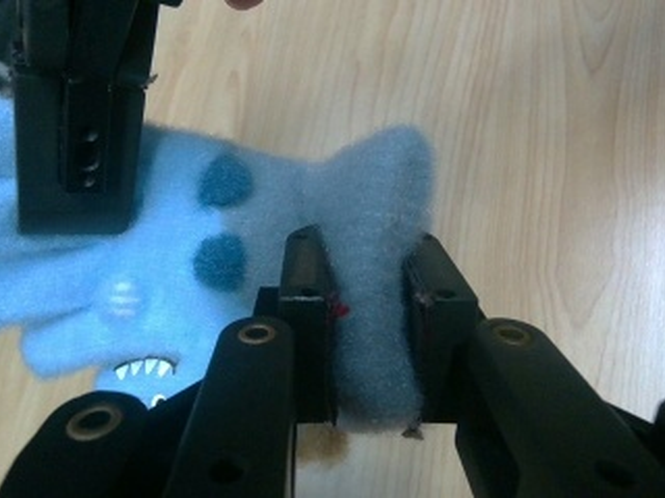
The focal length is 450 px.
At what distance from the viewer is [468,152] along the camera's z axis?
24.0cm

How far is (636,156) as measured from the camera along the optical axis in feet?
0.691

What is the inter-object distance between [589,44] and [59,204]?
25.3cm

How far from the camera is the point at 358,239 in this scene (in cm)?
9.0

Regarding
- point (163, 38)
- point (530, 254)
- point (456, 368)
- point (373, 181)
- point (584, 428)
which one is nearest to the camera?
point (584, 428)

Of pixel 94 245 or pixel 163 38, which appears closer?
pixel 94 245

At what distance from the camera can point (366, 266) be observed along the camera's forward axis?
86 millimetres

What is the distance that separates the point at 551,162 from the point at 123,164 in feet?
0.650

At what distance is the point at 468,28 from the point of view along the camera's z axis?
0.262 m

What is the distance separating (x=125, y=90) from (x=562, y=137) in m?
0.206

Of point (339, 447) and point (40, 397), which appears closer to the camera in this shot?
point (339, 447)

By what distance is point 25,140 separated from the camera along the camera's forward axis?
0.296 feet

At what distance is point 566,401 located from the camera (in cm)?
5.7

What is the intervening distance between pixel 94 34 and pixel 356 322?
0.074 metres

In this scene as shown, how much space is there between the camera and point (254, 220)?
0.354 ft

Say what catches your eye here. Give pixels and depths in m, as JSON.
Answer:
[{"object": "fluffy blue plush toy", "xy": [188, 250], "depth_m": 0.105}]

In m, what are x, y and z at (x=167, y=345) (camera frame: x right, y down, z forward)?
(-0.042, 0.024, 0.112)

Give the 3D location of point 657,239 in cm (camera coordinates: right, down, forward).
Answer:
(14.0, -0.4, 19.8)
